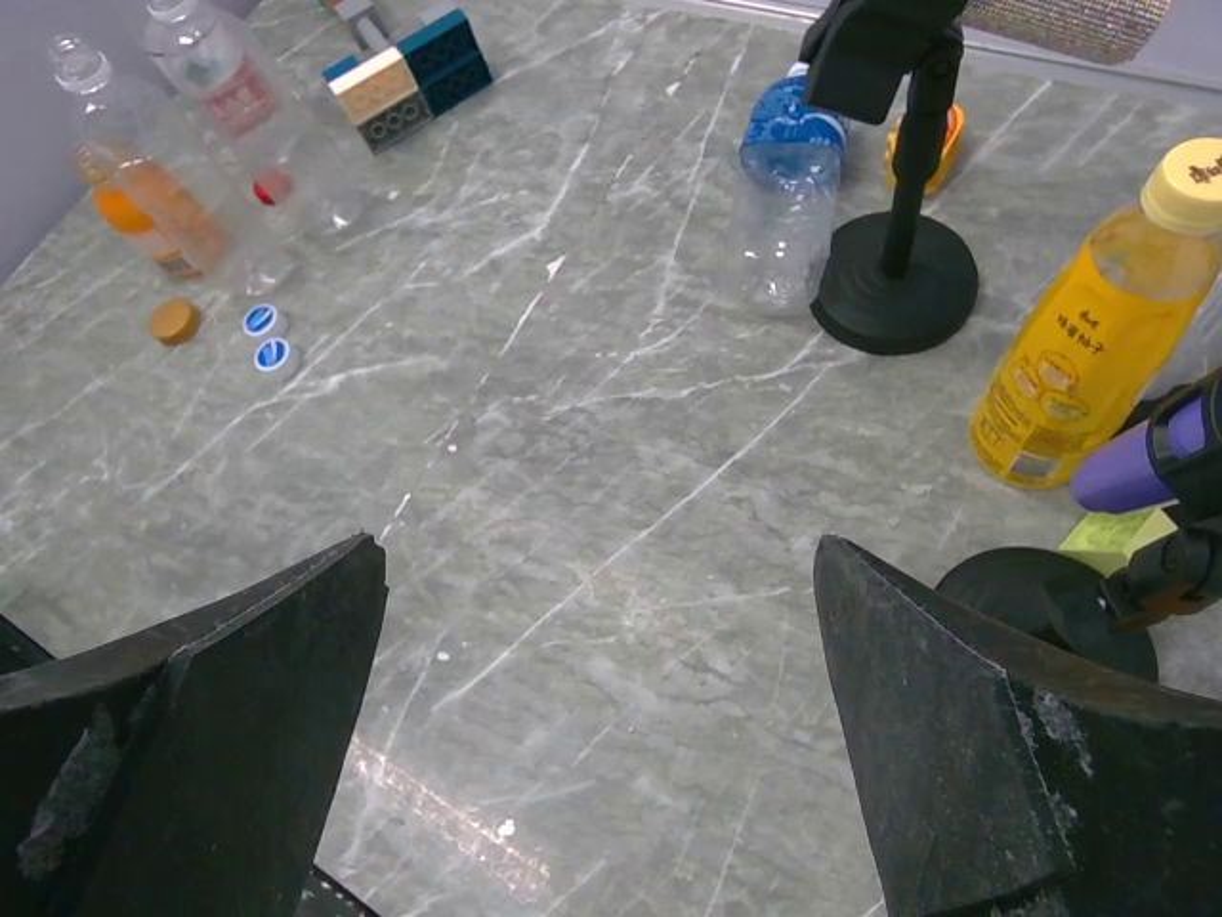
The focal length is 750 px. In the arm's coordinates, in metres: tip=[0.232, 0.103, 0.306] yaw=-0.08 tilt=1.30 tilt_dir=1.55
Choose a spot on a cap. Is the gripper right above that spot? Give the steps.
Cap: pixel (1180, 195)
Spot straight below the gripper: (735, 704)
Offset right in the image ≈ 0.181 m
Offset up in the image ≈ 0.143 m
Image right, in the arm's axes = (cos(yaw), sin(yaw)) = (cos(-0.08), sin(-0.08)) = (0.997, -0.080)
Image up, in the arm's axes = (-sin(yaw), cos(yaw)) = (0.080, 0.997)
Move = offset right * image right + offset up * image up = 0.181 * (0.997, -0.080) + 0.143 * (0.080, 0.997) = (0.192, 0.128) m
Target = tip + move = (0.232, 0.103) + (0.192, 0.128) = (0.424, 0.231) m
Length of the move = sqrt(0.192^2 + 0.128^2) = 0.231 m
Lined up (within 0.02 m)? 0.231 >= 0.02, so no
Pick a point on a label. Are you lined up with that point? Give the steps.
Label: pixel (1075, 371)
Spot straight below the gripper: (735, 704)
Offset right in the image ≈ 0.169 m
Offset up in the image ≈ 0.126 m
Image right, in the arm's axes = (cos(yaw), sin(yaw)) = (cos(-0.08), sin(-0.08)) = (0.997, -0.080)
Image up, in the arm's axes = (-sin(yaw), cos(yaw)) = (0.080, 0.997)
Move = offset right * image right + offset up * image up = 0.169 * (0.997, -0.080) + 0.126 * (0.080, 0.997) = (0.179, 0.112) m
Target = tip + move = (0.232, 0.103) + (0.179, 0.112) = (0.411, 0.215) m
Length of the move = sqrt(0.179^2 + 0.112^2) = 0.211 m
Lined up (within 0.02 m)? 0.211 >= 0.02, so no
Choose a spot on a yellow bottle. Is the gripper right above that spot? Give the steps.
Yellow bottle: pixel (1110, 323)
Spot straight below the gripper: (735, 704)
Offset right in the image ≈ 0.174 m
Offset up in the image ≈ 0.129 m
Image right, in the arm's axes = (cos(yaw), sin(yaw)) = (cos(-0.08), sin(-0.08)) = (0.997, -0.080)
Image up, in the arm's axes = (-sin(yaw), cos(yaw)) = (0.080, 0.997)
Move = offset right * image right + offset up * image up = 0.174 * (0.997, -0.080) + 0.129 * (0.080, 0.997) = (0.184, 0.115) m
Target = tip + move = (0.232, 0.103) + (0.184, 0.115) = (0.416, 0.218) m
Length of the move = sqrt(0.184^2 + 0.115^2) = 0.217 m
Lined up (within 0.02 m)? 0.217 >= 0.02, so no
